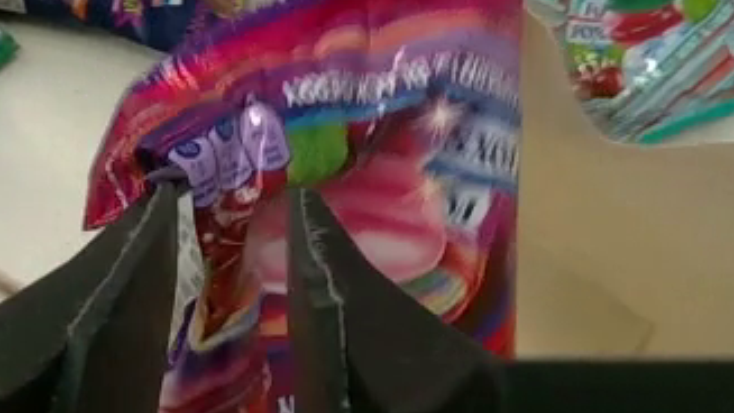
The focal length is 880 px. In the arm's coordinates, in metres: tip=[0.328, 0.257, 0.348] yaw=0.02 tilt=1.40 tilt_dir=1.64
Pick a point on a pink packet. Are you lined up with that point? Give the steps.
Pink packet: at (364, 88)
Going straight down, the gripper lands at: (238, 218)
Gap right in the picture ≈ 0.023 m
Gap up in the picture ≈ 0.024 m
Picture right, in the arm's axes = (cos(yaw), sin(yaw)) = (cos(0.02), sin(0.02)) = (1.000, 0.020)
Picture up, in the arm's axes = (-sin(yaw), cos(yaw)) = (-0.020, 1.000)
Move = gap right × picture right + gap up × picture up = 0.023 × (1.000, 0.020) + 0.024 × (-0.020, 1.000) = (0.023, 0.024) m
New position = tip + move = (0.328, 0.257) + (0.023, 0.024) = (0.351, 0.281) m
Length of the move = √(0.023² + 0.024²) = 0.033 m
Lined up (within 0.02 m)? 0.033 ≥ 0.02, so no
